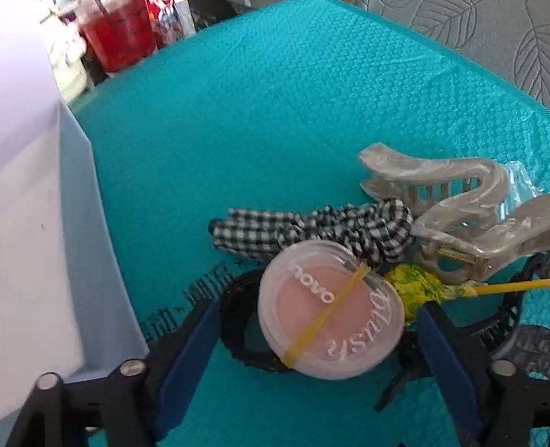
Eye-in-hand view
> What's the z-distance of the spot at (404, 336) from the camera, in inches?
around 4.5in
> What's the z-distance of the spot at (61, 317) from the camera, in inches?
around 6.3in
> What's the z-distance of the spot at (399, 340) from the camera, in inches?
around 4.2in
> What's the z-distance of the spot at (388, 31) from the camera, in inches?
around 10.1in
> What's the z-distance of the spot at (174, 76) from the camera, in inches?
around 10.8in
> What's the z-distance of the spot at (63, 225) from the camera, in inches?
around 5.0in
